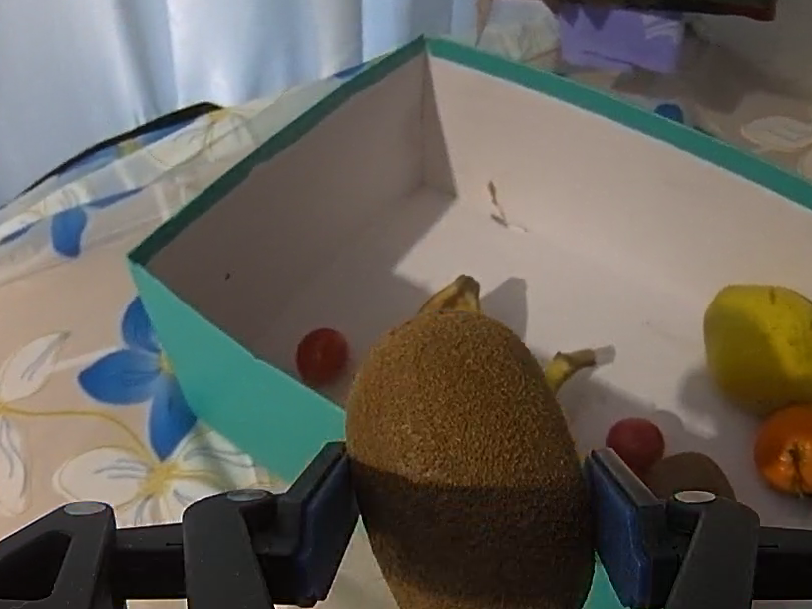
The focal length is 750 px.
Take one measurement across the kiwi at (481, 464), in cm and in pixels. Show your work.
Physical span ≈ 4.1 cm
Edge pixels: (358, 506), (571, 435)
Span in the image = √((571 - 358)² + (506 - 435)²) = 225 px
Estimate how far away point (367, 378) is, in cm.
14.1
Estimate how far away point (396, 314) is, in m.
0.39
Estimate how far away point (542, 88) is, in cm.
36.7
